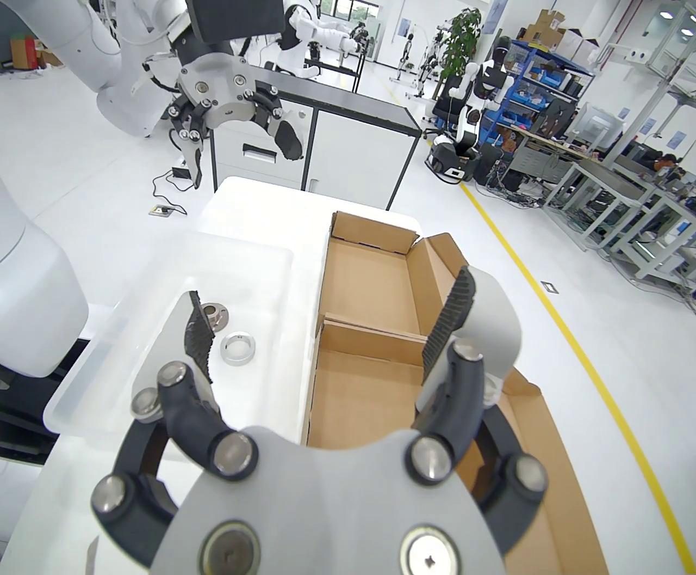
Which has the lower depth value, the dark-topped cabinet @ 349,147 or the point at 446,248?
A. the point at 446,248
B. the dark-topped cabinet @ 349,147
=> A
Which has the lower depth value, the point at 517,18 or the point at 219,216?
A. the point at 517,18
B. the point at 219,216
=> B
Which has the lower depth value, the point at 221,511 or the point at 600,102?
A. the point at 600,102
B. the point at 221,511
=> B
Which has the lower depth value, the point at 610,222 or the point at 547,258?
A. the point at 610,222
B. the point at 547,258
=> B
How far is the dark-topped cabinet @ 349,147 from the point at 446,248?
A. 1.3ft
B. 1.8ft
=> B
